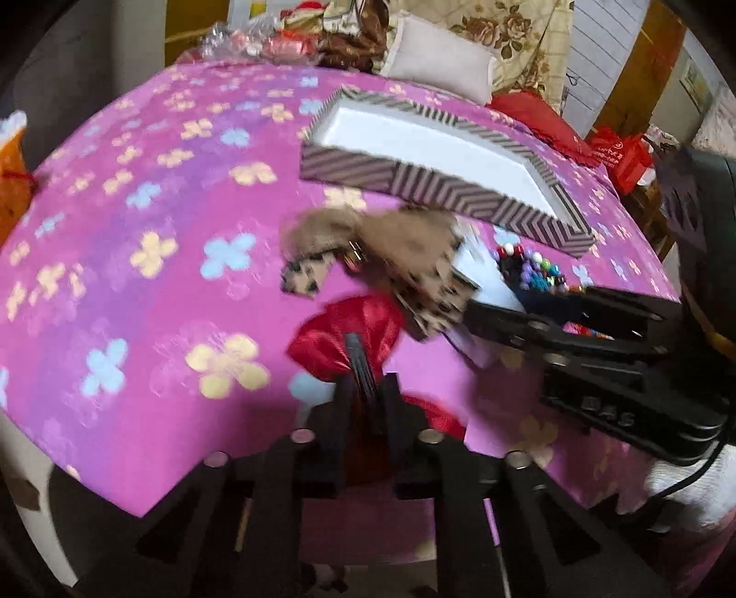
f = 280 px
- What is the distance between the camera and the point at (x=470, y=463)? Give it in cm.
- 6 centimeters
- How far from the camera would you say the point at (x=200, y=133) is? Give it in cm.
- 25 centimeters
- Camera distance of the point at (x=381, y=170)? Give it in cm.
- 21 centimeters
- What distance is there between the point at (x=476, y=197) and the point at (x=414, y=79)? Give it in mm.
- 806 millimeters
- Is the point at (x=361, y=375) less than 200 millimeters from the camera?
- Yes
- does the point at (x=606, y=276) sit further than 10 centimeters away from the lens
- Yes
